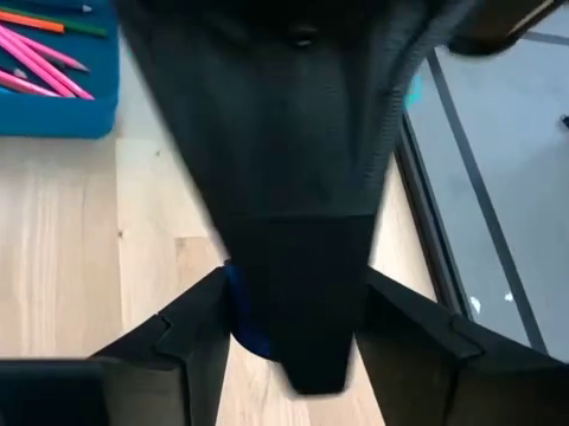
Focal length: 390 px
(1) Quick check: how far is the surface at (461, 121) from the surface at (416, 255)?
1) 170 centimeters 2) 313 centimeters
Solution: 1
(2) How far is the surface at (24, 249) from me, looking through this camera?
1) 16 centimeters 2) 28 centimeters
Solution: 2
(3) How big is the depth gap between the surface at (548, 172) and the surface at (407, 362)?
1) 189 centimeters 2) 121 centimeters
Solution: 1
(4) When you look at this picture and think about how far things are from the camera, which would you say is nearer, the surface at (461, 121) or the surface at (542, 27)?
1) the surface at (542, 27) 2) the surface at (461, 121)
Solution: 2
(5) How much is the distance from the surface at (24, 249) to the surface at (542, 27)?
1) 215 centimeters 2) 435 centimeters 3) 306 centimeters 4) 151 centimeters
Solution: 3
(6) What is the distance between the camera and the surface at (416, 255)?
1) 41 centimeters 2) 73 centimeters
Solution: 1
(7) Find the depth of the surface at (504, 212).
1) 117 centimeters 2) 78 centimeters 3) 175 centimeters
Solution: 3
